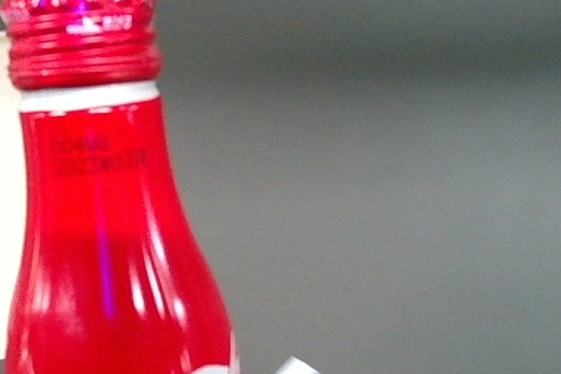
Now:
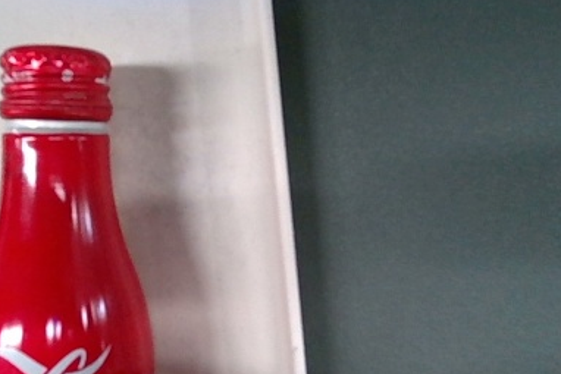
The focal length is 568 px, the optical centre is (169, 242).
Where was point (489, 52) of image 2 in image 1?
[170, 108]
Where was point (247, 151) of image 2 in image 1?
hidden
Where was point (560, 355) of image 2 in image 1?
[190, 217]
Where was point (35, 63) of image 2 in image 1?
moved
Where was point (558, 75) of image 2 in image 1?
[191, 118]
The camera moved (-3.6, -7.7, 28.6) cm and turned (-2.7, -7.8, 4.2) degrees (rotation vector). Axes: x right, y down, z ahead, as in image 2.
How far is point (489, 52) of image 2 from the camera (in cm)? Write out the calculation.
In image 1: (170, 108)
Lens distortion: small
Corrected for the turn = (170, 108) rotated by (2.7, 7.8, -4.2) degrees = (237, 76)
Parallax in x = 237 - 489 = -252 px
Pixels from centre = 237 - 169 = 68 px
Depth = (focal length × move right - pixels from centre × move ahead) / parallax = (568 × (-3.6) - 68 × 28.6) / (-252) = (-2044.8 - 1944.8) / (-252) = -3989.6 / (-252) = 15.8 cm
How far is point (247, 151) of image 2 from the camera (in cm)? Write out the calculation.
In image 1: hidden, so can't triangulate
Depth by eye ≈ 17.3 cm
